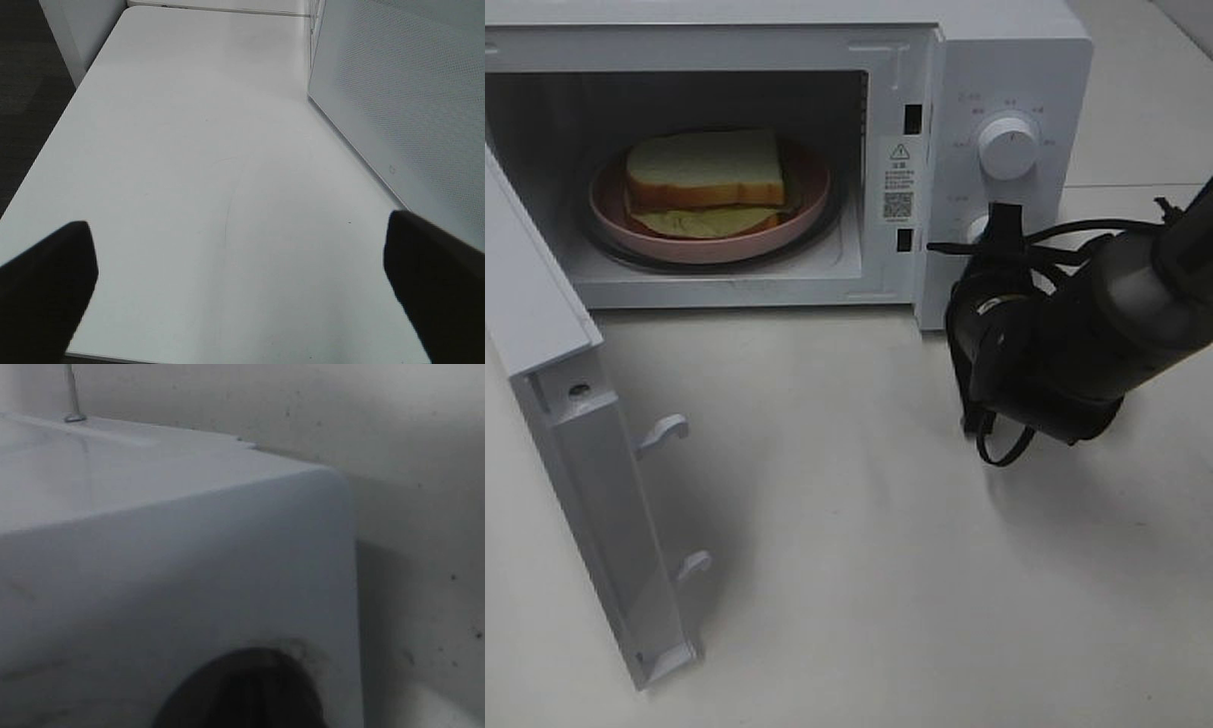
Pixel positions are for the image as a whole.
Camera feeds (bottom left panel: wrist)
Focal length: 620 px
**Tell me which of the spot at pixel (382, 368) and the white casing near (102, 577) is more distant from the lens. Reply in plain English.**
The spot at pixel (382, 368) is farther.

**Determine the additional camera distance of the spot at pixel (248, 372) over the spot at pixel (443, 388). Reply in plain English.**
My estimate is 5.8 cm.

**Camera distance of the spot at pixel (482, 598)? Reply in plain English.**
About 11.1 cm from the camera.

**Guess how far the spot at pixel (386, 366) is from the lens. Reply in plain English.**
It's roughly 12.0 cm from the lens.

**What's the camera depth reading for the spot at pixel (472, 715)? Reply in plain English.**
Roughly 12.0 cm from the viewpoint.

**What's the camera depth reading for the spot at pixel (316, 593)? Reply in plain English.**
Close to 10.6 cm.

